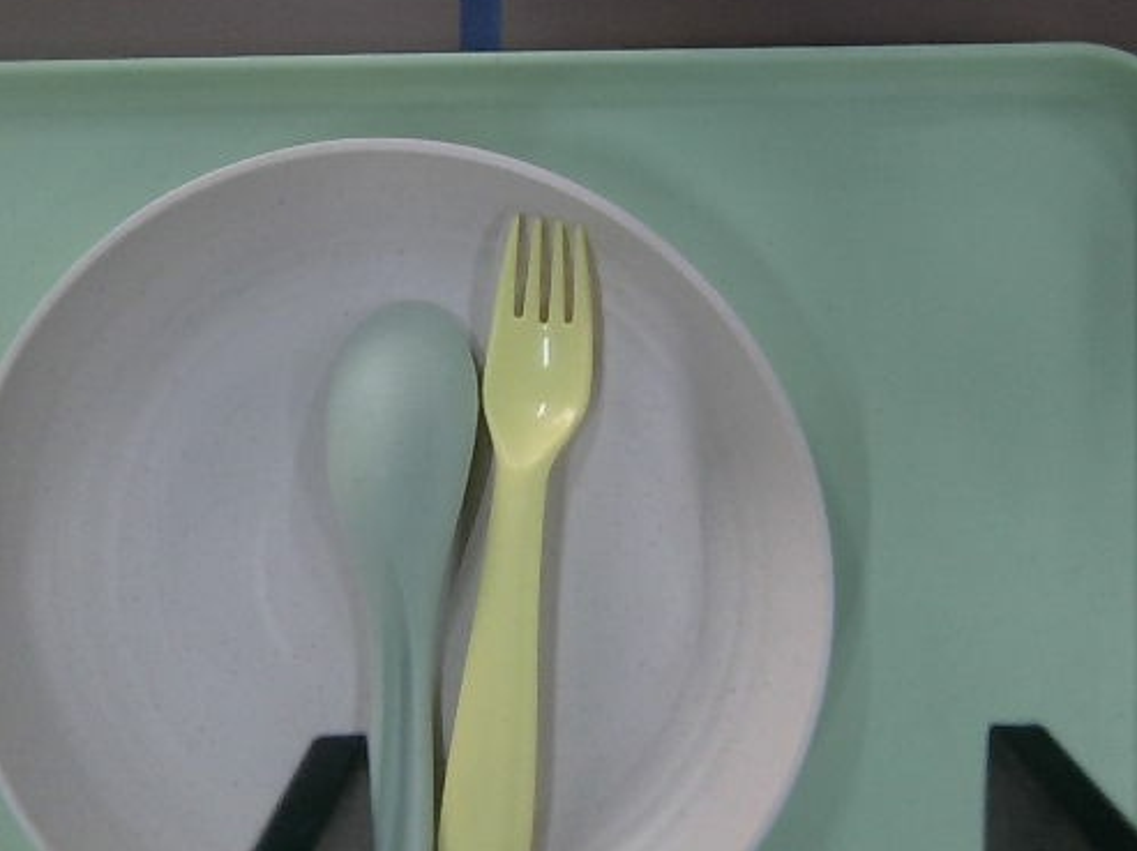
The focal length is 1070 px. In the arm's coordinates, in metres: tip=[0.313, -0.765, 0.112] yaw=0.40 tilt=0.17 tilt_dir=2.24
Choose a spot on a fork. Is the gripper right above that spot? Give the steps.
Fork: pixel (538, 354)
Going straight down, the gripper lands at: (665, 636)
Offset right in the picture ≈ -0.028 m
Offset up in the picture ≈ 0.068 m
Picture right, in the arm's axes = (cos(yaw), sin(yaw)) = (cos(0.40), sin(0.40)) = (0.921, 0.389)
Picture up, in the arm's axes = (-sin(yaw), cos(yaw)) = (-0.389, 0.921)
Move = offset right * picture right + offset up * picture up = -0.028 * (0.921, 0.389) + 0.068 * (-0.389, 0.921) = (-0.052, 0.052) m
Target = tip + move = (0.313, -0.765) + (-0.052, 0.052) = (0.261, -0.713) m
Length of the move = sqrt((-0.052)^2 + 0.052^2) = 0.074 m
Lined up (within 0.02 m)? 0.074 >= 0.02, so no
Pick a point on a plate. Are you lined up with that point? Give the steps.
Plate: pixel (160, 626)
Going straight down, the gripper lands at: (665, 636)
Offset right in the picture ≈ -0.124 m
Offset up in the picture ≈ 0.004 m
Picture right, in the arm's axes = (cos(yaw), sin(yaw)) = (cos(0.40), sin(0.40)) = (0.921, 0.389)
Picture up, in the arm's axes = (-sin(yaw), cos(yaw)) = (-0.389, 0.921)
Move = offset right * picture right + offset up * picture up = -0.124 * (0.921, 0.389) + 0.004 * (-0.389, 0.921) = (-0.116, -0.045) m
Target = tip + move = (0.313, -0.765) + (-0.116, -0.045) = (0.197, -0.810) m
Length of the move = sqrt((-0.116)^2 + (-0.045)^2) = 0.124 m
Lined up (within 0.02 m)? 0.124 >= 0.02, so no
